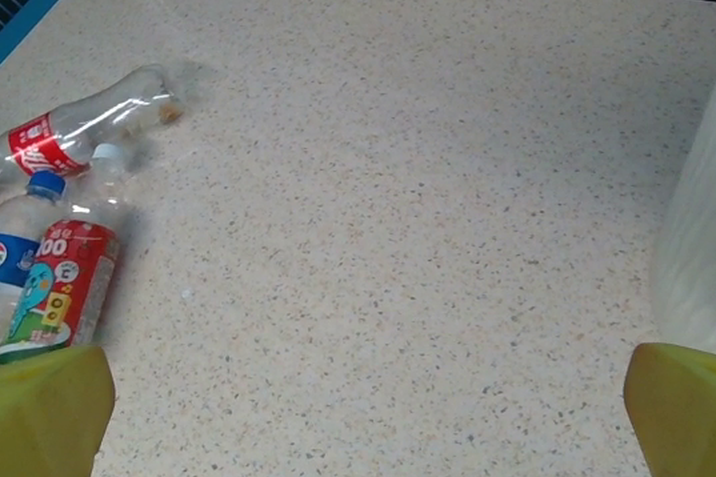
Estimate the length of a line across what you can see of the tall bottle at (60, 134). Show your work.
Actual span ~ 6.6 cm
Edges: (50, 112), (79, 172)
Apparent span = sqrt((79 - 50)**2 + (172 - 112)**2) = 67 px
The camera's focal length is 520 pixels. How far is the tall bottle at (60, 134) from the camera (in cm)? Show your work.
Depth = focal length * actual span / apparent span = 520 * 6.6 / 67 = 51.2 cm
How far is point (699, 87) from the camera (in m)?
0.413
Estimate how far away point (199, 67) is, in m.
0.576
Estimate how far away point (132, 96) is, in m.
0.508
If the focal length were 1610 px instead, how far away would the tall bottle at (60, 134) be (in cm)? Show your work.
Depth = focal length * actual span / apparent span = 1610 * 6.6 / 67 = 158.6 cm
